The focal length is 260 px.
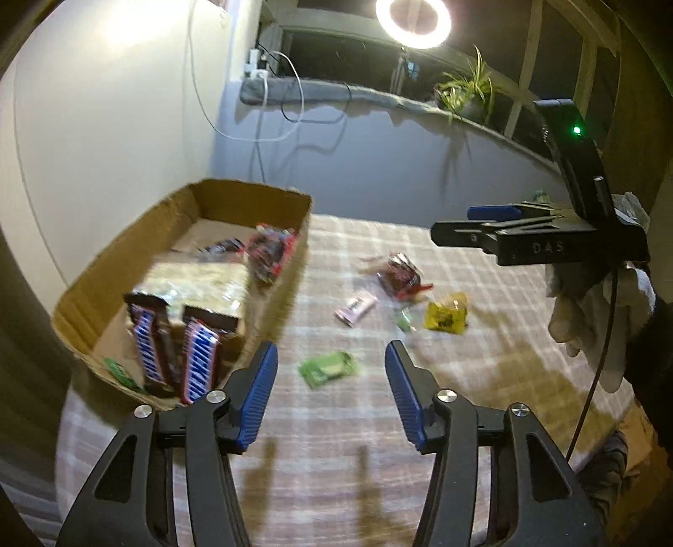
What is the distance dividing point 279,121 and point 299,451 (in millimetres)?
732

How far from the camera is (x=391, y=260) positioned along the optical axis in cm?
27.4

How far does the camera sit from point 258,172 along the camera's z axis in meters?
0.711

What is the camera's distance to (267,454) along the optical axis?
0.144m

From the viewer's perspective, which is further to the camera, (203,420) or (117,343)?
(117,343)

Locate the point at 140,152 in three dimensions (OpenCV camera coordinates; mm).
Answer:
(-261, -174, 250)

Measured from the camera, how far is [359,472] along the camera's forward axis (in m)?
0.142

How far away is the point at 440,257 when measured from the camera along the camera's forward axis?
351 mm

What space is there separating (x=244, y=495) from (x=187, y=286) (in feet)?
0.532

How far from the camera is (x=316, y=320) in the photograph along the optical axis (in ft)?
0.788

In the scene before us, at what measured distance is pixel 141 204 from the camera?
28.5 cm

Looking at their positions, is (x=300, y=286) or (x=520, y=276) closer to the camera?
(x=300, y=286)

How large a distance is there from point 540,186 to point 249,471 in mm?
1244

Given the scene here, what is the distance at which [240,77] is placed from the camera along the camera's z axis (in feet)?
1.890

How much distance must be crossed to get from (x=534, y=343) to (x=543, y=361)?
0.097 feet

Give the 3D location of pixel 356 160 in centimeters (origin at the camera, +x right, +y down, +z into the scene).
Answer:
(7.5, -35.6, 71.4)

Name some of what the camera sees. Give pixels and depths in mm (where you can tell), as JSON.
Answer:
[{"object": "green packet", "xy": [328, 368], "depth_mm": 199}, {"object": "yellow packet", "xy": [445, 314], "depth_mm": 250}, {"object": "checked tablecloth", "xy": [483, 378], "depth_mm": 212}, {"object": "padded window sill", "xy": [336, 90]}, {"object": "pink bar", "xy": [356, 306], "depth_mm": 255}, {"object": "small green sweet", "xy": [406, 319], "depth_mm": 244}]

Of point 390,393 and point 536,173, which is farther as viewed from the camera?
point 536,173
